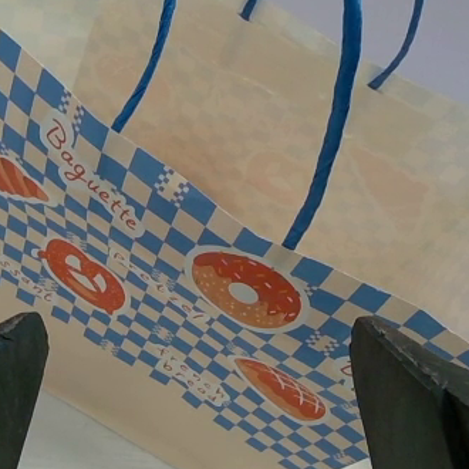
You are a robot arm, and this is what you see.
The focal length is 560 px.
If we only count the gripper's forward direction, how far is the bag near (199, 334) from the fingertips?
Answer:
~2.4 inches
